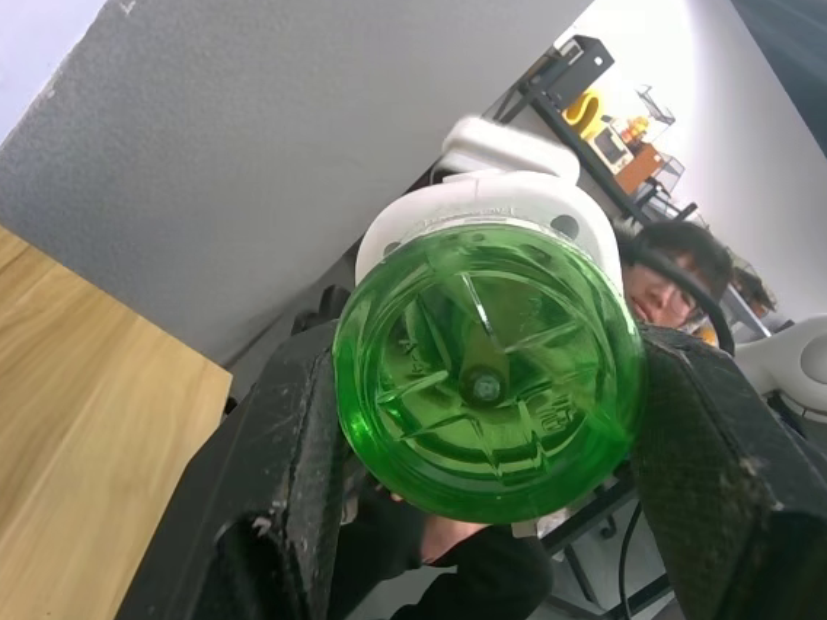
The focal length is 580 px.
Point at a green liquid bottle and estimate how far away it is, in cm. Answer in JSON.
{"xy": [488, 354], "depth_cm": 8.7}
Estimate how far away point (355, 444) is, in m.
0.087
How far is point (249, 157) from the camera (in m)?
0.736
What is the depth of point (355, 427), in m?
0.086
